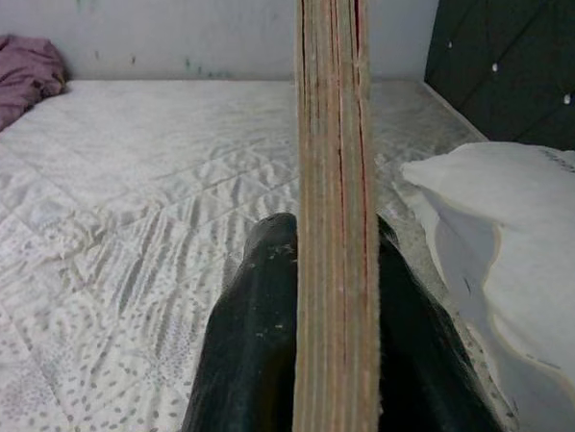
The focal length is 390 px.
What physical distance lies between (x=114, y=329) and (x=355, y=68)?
0.53m

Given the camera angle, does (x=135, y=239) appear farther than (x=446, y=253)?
Yes

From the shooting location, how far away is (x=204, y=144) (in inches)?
37.05

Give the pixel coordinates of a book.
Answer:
[337, 172]

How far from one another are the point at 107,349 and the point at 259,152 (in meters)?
0.55

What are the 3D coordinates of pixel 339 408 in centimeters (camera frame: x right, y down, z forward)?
(0.8, 3.1, 6.3)

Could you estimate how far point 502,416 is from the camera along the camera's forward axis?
1.436 ft

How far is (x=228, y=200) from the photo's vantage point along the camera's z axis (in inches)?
29.58

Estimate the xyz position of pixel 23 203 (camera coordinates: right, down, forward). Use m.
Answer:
(-0.498, -0.024, 0.742)

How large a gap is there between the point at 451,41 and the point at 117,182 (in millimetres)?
1010

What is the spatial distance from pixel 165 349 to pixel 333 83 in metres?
0.49

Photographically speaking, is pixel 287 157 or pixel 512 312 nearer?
pixel 512 312

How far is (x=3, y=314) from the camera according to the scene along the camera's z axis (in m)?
0.53

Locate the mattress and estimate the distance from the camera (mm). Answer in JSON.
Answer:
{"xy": [126, 190], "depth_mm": 777}

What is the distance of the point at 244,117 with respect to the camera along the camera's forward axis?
3.533ft

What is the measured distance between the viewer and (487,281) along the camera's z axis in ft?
1.48

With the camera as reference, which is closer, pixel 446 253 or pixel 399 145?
pixel 446 253

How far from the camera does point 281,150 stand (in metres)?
0.92

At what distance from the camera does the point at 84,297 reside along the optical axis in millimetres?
554
